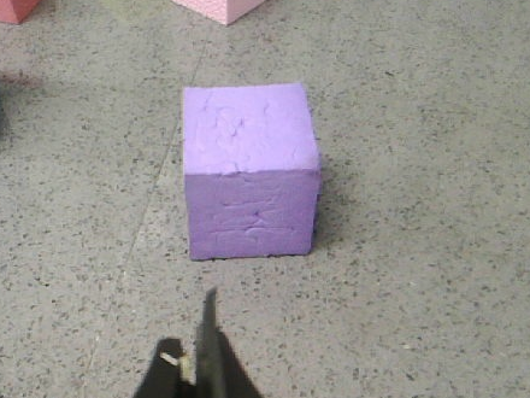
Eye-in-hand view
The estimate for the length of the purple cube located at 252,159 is 8.1cm.
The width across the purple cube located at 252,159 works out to 5.6cm.
